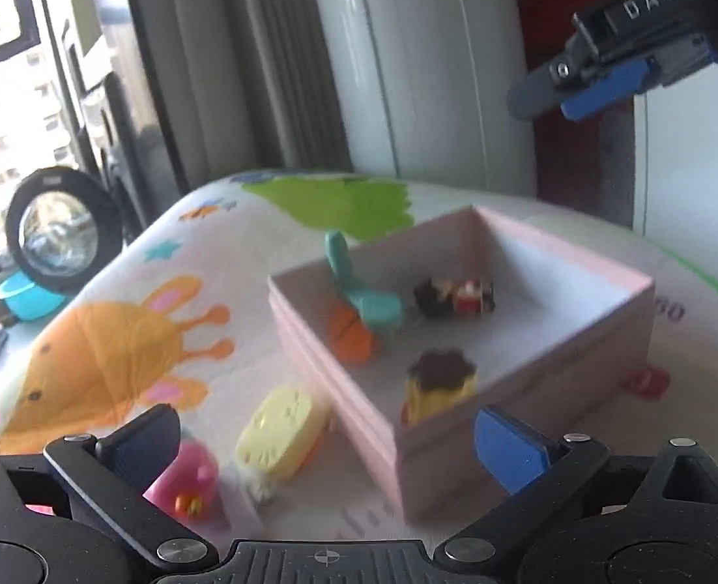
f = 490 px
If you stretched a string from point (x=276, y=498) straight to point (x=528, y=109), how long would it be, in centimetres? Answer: 24.1 centimetres
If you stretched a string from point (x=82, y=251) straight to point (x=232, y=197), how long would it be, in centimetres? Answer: 124.6 centimetres
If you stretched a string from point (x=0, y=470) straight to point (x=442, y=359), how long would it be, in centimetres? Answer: 23.5 centimetres
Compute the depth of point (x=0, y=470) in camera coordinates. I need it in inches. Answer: 2.7 inches
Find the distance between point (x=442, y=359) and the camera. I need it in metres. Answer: 0.274 metres
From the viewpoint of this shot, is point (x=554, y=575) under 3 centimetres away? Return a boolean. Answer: false
